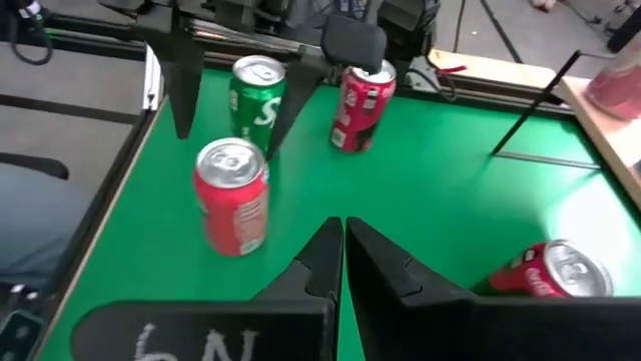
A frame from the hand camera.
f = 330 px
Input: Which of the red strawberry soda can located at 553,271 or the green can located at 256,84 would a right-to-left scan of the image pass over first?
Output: the red strawberry soda can
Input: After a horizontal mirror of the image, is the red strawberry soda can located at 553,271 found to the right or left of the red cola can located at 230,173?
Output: left
